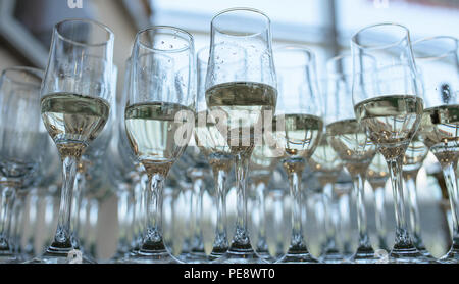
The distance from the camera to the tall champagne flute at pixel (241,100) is 0.48 m.
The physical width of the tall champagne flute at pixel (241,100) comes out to 0.06 m.
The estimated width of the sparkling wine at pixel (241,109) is 0.05 m.
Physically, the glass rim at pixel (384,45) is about 0.05 m in length.
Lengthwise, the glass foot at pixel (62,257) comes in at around 0.05 m.
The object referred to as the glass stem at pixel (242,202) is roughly 0.08 m long.
